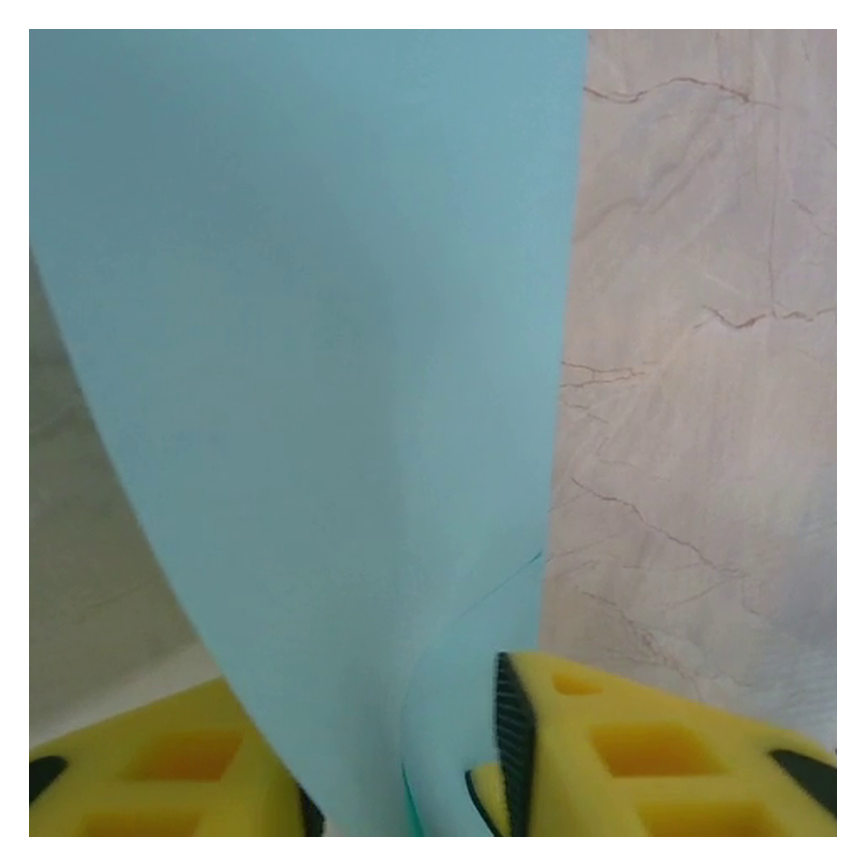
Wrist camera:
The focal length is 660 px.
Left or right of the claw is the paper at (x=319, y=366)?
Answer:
left
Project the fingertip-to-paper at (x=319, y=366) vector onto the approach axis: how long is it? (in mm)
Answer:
approx. 31 mm
